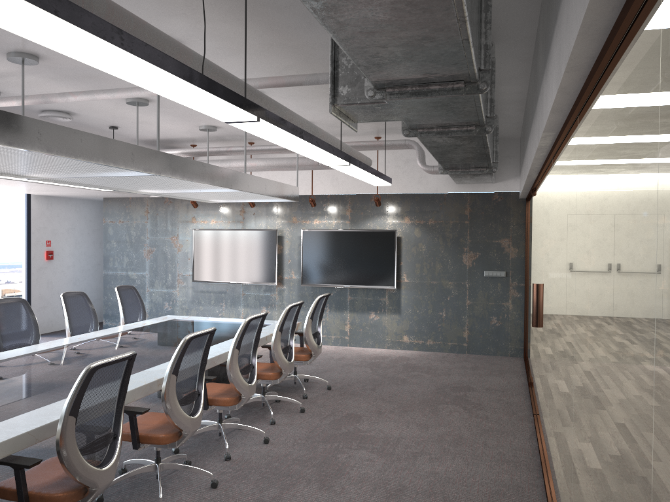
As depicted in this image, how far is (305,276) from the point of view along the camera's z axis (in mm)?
9720

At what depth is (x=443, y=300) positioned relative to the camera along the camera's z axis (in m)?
9.21

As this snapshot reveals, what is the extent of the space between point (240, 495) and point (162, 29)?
3.43m

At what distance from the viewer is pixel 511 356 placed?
8.94m

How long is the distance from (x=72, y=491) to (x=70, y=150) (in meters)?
2.04

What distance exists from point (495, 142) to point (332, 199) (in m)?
3.35

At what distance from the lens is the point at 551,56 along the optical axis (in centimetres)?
288

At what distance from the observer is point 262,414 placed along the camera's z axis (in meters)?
5.92

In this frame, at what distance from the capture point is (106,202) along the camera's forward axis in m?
10.9

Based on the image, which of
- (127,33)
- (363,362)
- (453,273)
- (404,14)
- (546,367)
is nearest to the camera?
(127,33)

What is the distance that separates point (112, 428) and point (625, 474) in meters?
2.73

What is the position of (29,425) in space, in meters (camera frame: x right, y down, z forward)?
(-1.69, 0.96, 3.20)

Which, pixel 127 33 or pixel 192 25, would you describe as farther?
pixel 192 25

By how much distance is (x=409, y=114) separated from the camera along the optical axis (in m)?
4.09

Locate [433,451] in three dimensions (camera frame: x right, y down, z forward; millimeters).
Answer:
(832, 1700, 4901)

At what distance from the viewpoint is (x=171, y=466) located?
4153mm

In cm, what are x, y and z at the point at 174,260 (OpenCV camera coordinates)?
(-292, 17, 1056)

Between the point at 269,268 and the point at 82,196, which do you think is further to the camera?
the point at 82,196

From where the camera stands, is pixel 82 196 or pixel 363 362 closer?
pixel 363 362

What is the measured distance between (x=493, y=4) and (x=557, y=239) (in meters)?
1.61

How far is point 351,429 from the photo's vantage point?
546cm

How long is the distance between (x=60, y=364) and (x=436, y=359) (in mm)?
5488

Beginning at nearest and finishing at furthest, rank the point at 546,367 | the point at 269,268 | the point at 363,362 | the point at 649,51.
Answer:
the point at 649,51 < the point at 546,367 < the point at 363,362 < the point at 269,268
